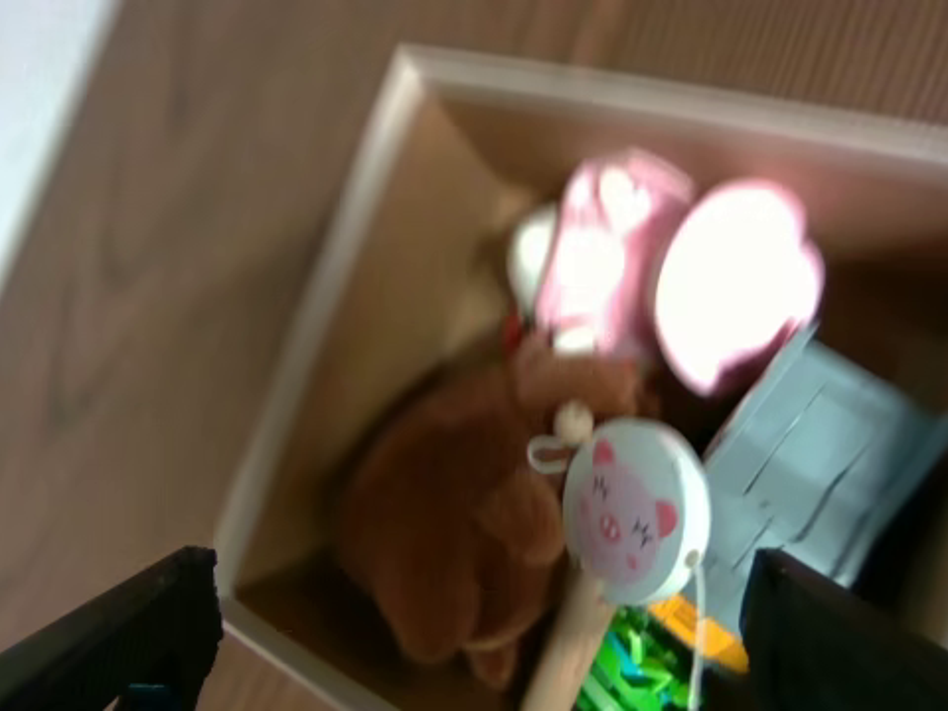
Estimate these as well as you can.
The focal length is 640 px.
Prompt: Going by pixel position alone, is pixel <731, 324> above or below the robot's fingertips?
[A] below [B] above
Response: [B] above

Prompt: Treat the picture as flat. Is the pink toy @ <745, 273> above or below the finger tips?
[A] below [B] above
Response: [B] above

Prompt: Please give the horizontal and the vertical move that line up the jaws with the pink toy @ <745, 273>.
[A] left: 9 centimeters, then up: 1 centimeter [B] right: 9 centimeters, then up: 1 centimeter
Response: [B] right: 9 centimeters, then up: 1 centimeter

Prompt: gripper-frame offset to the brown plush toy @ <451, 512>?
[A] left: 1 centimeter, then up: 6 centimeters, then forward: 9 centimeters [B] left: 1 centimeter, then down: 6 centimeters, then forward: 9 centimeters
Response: [B] left: 1 centimeter, then down: 6 centimeters, then forward: 9 centimeters

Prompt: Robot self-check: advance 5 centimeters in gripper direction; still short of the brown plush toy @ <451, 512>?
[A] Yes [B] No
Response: [A] Yes

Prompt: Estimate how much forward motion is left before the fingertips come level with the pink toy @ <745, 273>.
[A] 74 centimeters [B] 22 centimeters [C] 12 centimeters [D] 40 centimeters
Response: [C] 12 centimeters

